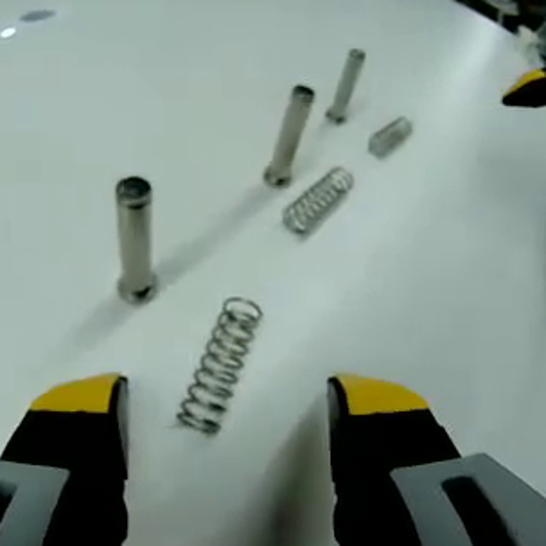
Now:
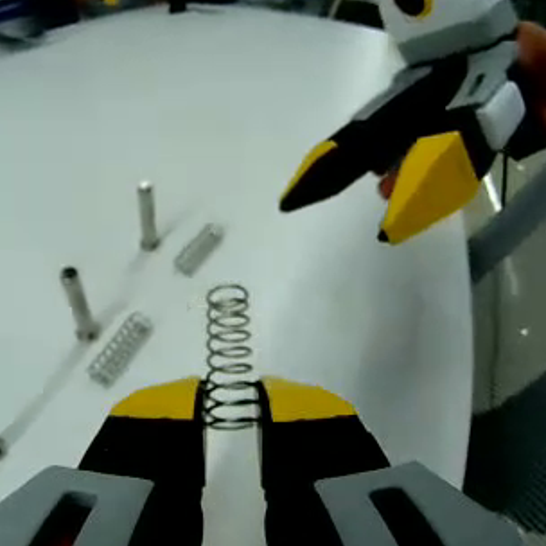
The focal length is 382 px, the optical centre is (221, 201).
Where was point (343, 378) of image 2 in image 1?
[520, 293]
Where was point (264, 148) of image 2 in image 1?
[429, 78]
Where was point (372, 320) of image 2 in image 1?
[535, 252]
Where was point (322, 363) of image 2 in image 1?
[503, 273]
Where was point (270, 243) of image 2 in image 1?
[449, 154]
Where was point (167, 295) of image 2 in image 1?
[363, 166]
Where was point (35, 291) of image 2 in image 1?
[212, 124]
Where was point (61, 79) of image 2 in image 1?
out of view
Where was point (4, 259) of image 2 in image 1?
[171, 89]
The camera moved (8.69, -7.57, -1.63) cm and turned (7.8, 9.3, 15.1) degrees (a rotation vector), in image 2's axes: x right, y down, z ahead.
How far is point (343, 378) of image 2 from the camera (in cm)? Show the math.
Match in image 1: (520, 293)
Lens distortion: too large to triangulate
Depth ≈ 21.3 cm
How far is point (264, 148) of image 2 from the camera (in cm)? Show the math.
Match in image 1: (429, 78)
Lens distortion: too large to triangulate
Depth ≈ 44.9 cm
